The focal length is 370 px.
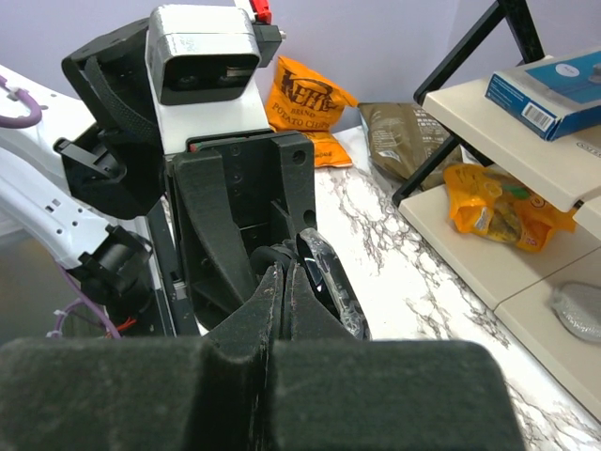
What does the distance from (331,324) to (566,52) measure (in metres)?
0.778

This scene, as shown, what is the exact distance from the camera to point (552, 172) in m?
0.388

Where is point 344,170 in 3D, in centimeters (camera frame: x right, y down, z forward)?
(8.4, -11.6, 75.1)

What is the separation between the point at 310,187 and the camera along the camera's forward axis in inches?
7.83

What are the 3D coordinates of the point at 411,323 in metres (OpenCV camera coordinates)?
(0.156, 0.138, 0.528)

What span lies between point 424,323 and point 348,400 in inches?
21.23

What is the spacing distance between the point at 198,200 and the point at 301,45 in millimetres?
627

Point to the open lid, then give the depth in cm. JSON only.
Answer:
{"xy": [331, 282], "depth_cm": 15.9}

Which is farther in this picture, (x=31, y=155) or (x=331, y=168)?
(x=331, y=168)

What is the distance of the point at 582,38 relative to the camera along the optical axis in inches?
23.70

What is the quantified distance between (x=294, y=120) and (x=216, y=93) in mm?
578

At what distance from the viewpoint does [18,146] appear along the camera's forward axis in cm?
29.2

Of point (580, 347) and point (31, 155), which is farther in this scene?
point (580, 347)

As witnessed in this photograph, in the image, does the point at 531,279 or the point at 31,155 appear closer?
the point at 31,155

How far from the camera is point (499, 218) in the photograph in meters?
0.561

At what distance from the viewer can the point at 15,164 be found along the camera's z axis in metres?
0.390

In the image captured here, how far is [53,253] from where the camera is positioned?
0.428 m

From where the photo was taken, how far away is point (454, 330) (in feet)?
1.703
